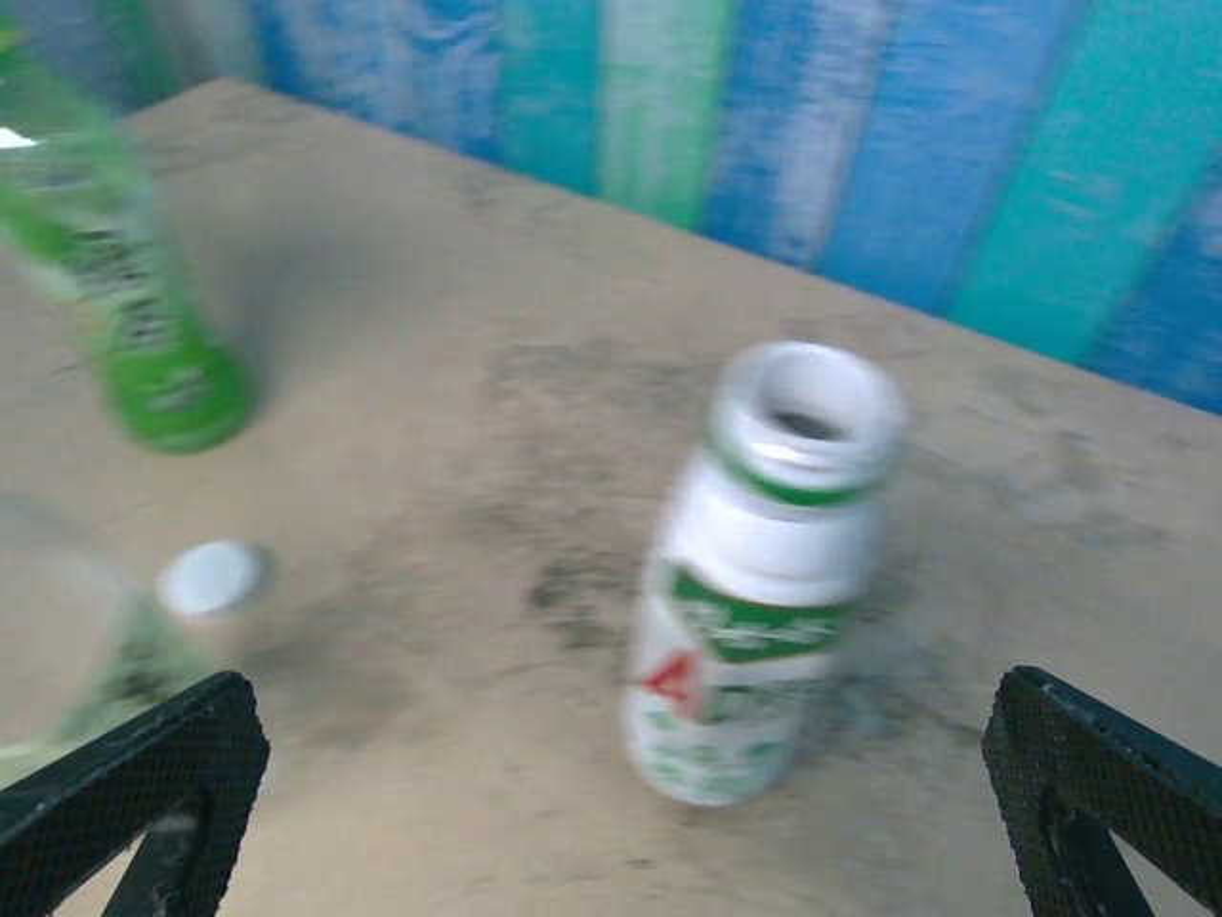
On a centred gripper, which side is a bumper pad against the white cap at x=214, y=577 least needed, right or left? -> right
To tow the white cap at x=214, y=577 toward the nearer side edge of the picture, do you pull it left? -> yes
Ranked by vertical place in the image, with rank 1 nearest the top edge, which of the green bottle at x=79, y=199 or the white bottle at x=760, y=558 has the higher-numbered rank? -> the white bottle
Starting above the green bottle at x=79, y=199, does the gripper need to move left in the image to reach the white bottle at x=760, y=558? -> no
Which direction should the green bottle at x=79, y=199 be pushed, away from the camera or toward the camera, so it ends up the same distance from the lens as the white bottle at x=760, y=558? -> toward the camera
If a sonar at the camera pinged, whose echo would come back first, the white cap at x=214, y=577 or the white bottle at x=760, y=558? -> the white bottle
